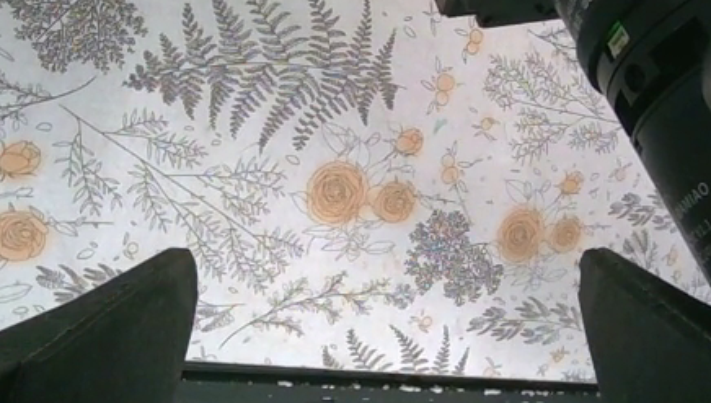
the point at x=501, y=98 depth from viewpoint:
0.464 m
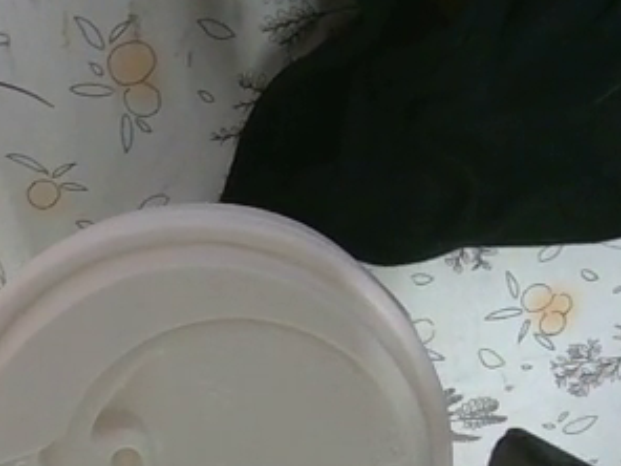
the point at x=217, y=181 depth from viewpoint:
0.255 m
